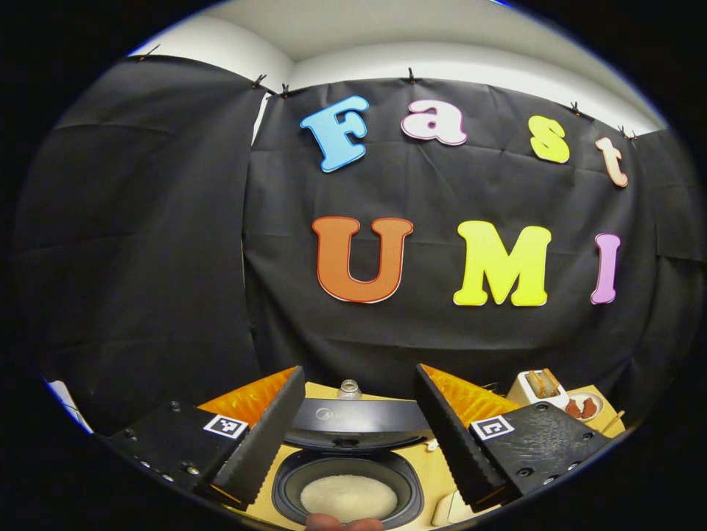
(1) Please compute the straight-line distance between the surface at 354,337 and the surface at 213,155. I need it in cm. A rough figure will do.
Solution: 81
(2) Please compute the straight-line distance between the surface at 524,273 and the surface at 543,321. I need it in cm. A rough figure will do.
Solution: 20
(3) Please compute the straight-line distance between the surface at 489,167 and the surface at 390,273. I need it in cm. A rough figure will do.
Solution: 51
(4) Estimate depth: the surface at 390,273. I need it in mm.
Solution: 693
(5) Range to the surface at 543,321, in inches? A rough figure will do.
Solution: 22
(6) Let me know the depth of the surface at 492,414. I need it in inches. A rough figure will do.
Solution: 3
